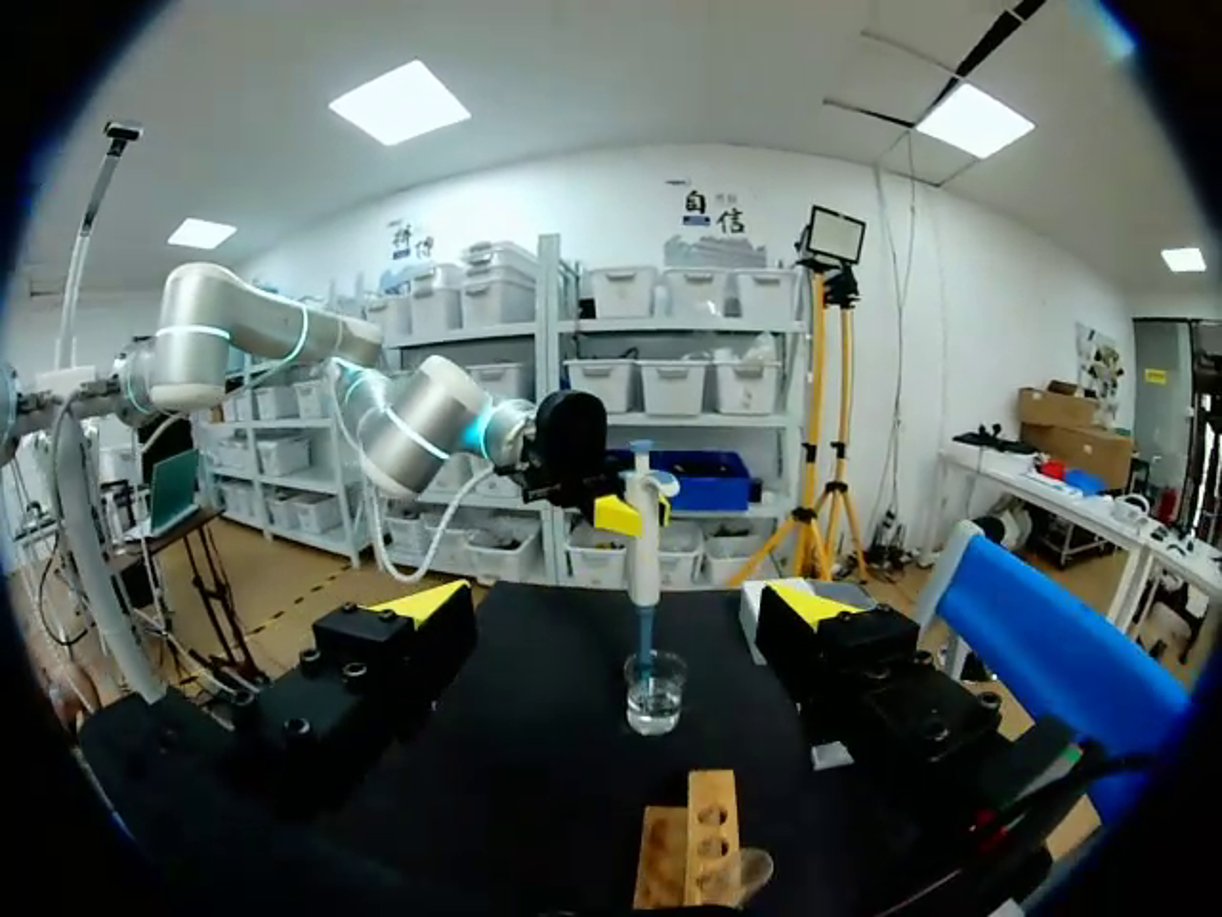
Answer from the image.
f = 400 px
I'm about to grab the white box located at (x=673, y=383). How wide is it?
26 centimeters.
